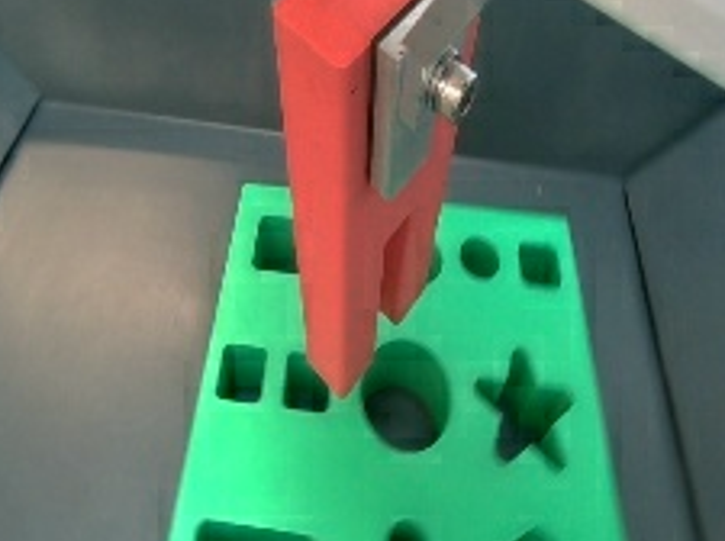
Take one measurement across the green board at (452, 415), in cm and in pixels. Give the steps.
Actual size: about 22.6 cm
Endpoints: (198, 415), (600, 415)
Size in pixels = 600 - 198 = 402 px
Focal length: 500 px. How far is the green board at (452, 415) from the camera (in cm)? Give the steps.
Depth = focal length * actual size / size in pixels = 500 * 22.6 / 402 = 28.1 cm
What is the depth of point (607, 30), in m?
0.36
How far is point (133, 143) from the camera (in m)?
0.45
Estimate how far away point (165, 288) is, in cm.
37.7
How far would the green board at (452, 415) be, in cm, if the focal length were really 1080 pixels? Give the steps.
Depth = focal length * actual size / size in pixels = 1080 * 22.6 / 402 = 60.7 cm
